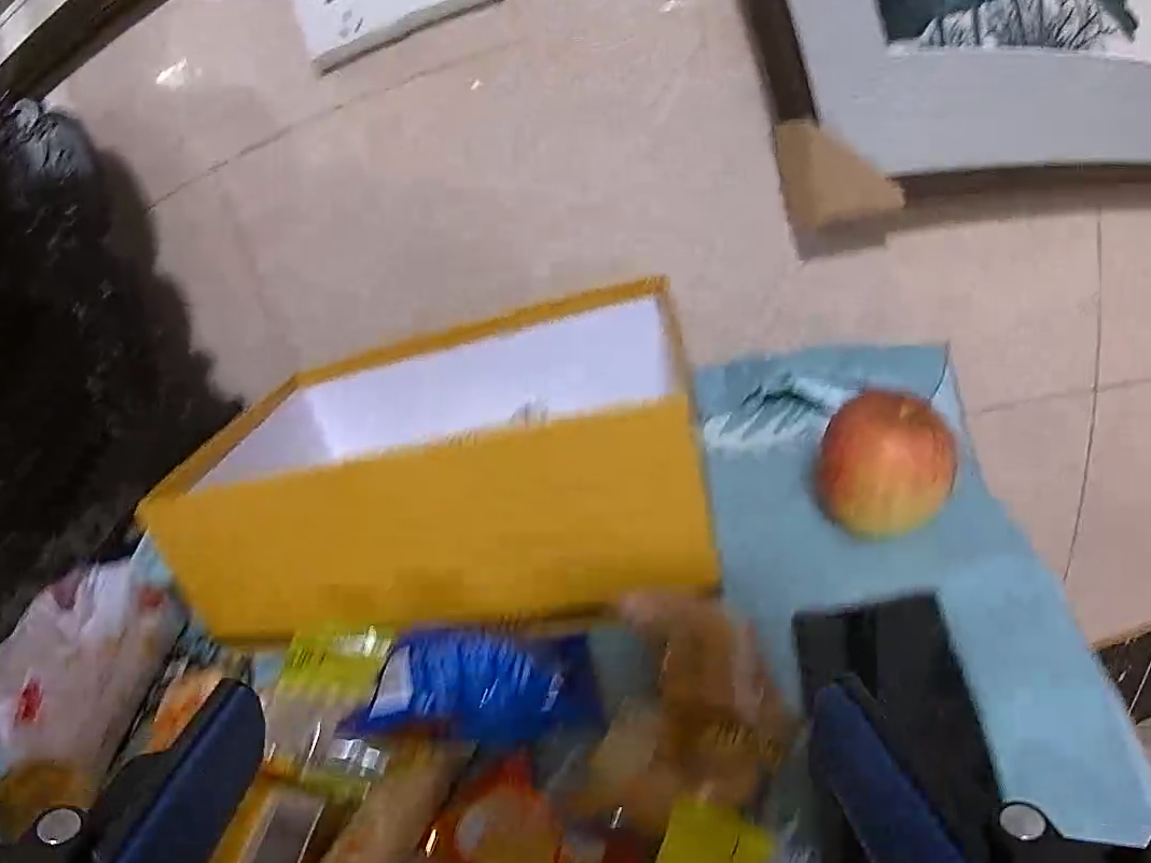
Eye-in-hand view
Is it left or right that the apple needs to move in order to be horizontally centred in the image? Return JSON.
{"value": "left"}
Is the blue packet on the right-hand or left-hand side of the apple in this picture? Return JSON.
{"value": "left"}
The gripper's maximum opening is 20 millimetres. Is the blue packet too wide to go between the fingers? Return JSON.
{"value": true}
Judging by the image, which way, down or up, should the apple go to reach the blue packet? Return JSON.
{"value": "down"}
